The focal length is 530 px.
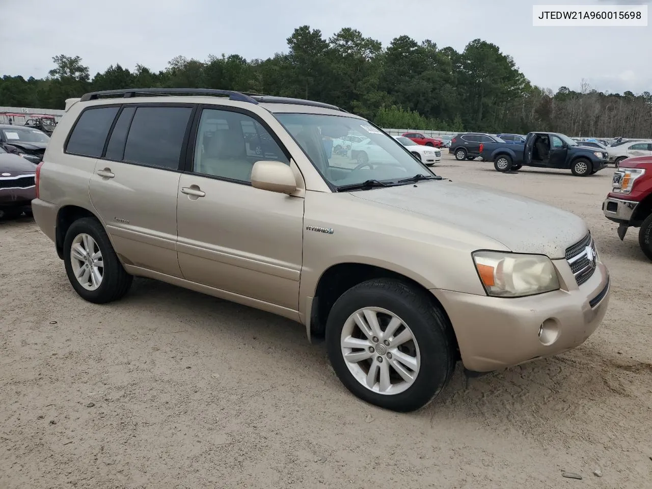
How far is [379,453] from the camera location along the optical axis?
2752mm

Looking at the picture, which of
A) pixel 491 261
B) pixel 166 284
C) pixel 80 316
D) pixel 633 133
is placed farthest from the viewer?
pixel 633 133

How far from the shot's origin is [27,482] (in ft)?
8.14

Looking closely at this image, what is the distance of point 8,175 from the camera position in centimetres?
878

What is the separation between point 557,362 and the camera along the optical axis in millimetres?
3795

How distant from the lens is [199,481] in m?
2.52

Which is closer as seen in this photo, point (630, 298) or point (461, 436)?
point (461, 436)

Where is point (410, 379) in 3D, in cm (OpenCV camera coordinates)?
(48, 77, 300)

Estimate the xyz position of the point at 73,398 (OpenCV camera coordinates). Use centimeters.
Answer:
(-154, 94, 322)

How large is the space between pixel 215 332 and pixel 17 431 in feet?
5.39

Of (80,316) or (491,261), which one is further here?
(80,316)

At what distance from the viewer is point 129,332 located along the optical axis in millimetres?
4250

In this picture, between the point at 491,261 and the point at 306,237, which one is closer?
the point at 491,261

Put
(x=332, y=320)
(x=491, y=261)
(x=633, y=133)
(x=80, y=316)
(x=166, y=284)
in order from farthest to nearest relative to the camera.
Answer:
(x=633, y=133) > (x=166, y=284) > (x=80, y=316) > (x=332, y=320) > (x=491, y=261)

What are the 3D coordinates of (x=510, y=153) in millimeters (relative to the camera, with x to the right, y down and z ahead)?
(7964, -3955, 22828)

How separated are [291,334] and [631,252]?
543cm

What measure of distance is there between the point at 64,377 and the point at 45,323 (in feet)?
3.71

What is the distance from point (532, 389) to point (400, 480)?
4.35 ft

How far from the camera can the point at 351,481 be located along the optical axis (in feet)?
8.31

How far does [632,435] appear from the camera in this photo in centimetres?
291

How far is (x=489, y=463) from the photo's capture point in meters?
2.68

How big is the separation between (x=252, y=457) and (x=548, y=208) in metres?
2.53

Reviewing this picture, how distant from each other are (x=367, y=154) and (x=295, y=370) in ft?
5.49
